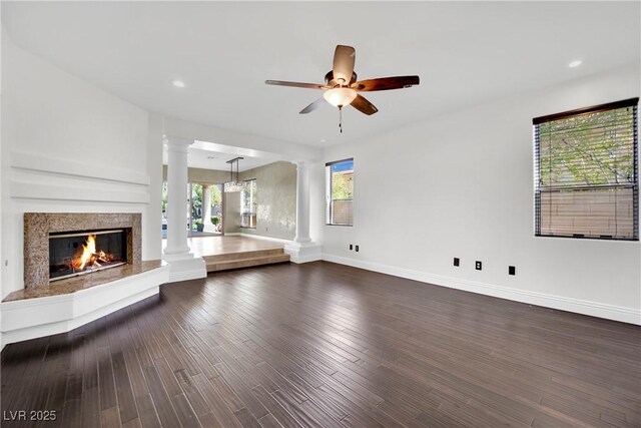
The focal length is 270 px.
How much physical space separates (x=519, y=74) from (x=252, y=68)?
10.1ft

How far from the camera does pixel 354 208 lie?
239 inches

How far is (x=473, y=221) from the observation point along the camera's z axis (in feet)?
13.5

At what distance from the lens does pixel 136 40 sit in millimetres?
2498

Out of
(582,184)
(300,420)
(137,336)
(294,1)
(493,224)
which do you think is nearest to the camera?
(300,420)

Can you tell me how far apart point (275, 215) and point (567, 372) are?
7.63 m

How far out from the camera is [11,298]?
7.99 ft

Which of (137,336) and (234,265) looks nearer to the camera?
(137,336)

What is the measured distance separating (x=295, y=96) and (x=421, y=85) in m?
1.63

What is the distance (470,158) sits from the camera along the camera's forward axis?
13.6ft

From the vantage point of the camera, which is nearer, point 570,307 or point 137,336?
point 137,336

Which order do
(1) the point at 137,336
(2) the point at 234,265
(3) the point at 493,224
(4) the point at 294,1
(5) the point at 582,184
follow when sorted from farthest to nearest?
(2) the point at 234,265 > (3) the point at 493,224 > (5) the point at 582,184 > (1) the point at 137,336 > (4) the point at 294,1

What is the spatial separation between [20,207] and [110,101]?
5.74 feet

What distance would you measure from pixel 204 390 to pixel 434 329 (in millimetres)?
2223

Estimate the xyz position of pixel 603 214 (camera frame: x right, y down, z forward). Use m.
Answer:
(3.28, 0.00, 3.11)

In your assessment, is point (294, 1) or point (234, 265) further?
point (234, 265)

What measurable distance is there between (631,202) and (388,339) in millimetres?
3073

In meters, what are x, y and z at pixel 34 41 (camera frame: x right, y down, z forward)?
(-2.70, -1.63, 2.53)

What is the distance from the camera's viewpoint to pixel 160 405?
1684 millimetres

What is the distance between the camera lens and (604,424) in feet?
5.13

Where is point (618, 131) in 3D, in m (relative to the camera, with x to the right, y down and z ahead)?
(3.34, -0.92, 3.00)

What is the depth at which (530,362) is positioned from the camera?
2191 millimetres

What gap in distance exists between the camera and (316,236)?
7012 millimetres
